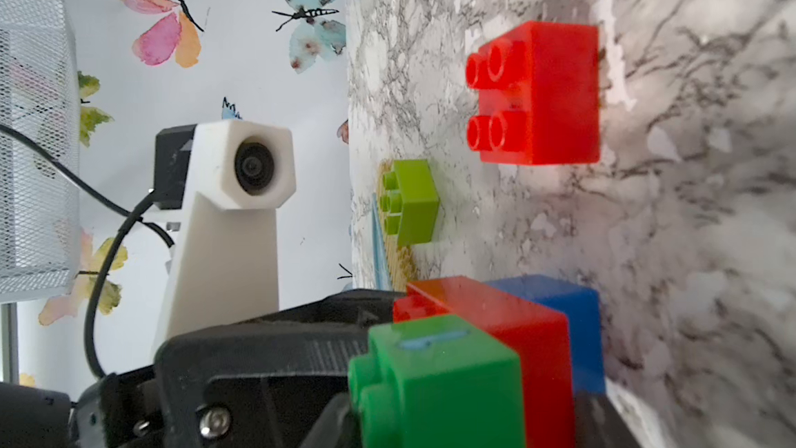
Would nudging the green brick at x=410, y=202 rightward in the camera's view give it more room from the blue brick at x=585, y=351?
no
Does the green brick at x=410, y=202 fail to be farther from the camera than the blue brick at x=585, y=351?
no
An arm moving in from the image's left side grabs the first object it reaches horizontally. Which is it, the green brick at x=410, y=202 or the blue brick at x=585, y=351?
the green brick
